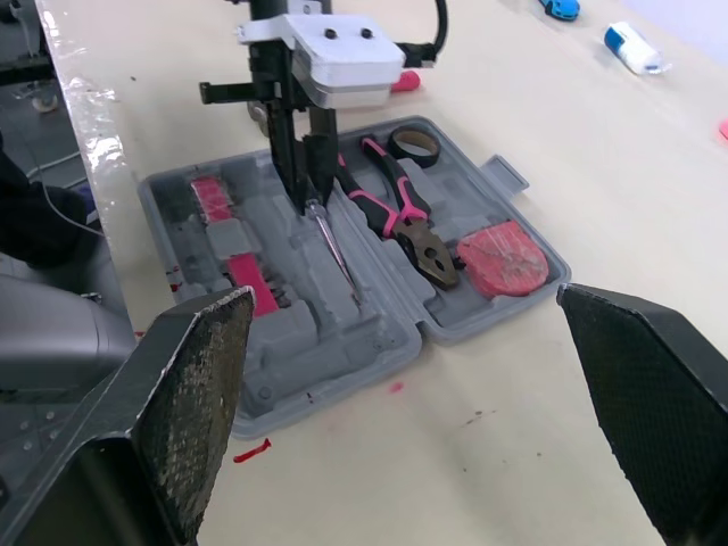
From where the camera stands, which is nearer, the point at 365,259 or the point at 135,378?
the point at 135,378

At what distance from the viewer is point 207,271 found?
28.4cm

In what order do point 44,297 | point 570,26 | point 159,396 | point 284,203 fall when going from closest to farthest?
point 159,396, point 284,203, point 44,297, point 570,26

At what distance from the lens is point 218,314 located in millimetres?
81

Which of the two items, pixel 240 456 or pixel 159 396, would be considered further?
pixel 240 456

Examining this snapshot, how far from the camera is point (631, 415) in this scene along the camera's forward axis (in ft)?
0.246

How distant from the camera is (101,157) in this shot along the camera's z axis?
35.2cm

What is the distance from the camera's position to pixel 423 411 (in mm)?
253

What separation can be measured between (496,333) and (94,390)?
0.261 metres

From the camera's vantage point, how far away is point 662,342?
0.222ft

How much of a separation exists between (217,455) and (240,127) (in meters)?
0.365

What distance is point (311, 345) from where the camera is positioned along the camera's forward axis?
0.852 ft

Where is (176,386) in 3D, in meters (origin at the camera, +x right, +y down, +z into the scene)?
(-0.027, 0.016, 0.064)

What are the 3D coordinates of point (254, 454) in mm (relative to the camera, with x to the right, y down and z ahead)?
(-56, 93, 227)

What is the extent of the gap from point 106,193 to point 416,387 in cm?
26.2

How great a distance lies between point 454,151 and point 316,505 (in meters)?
0.289

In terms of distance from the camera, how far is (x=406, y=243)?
12.18 inches

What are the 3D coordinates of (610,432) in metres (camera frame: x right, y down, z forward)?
(0.046, 0.030, 0.082)

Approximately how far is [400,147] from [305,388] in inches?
8.79

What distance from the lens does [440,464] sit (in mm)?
237

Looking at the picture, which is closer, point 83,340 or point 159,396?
point 159,396

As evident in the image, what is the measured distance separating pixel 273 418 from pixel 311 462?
30mm

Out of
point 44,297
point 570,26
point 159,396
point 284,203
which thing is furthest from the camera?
point 570,26
